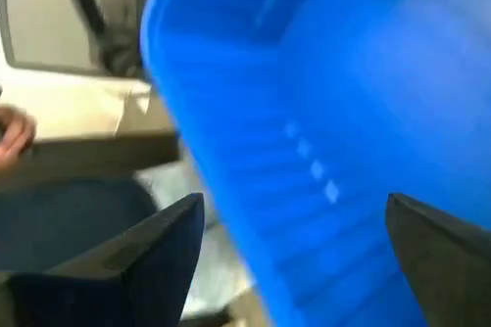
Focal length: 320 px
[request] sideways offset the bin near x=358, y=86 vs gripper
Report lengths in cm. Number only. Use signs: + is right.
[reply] 10.2
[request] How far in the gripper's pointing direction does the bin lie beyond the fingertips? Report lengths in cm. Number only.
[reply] 30.4
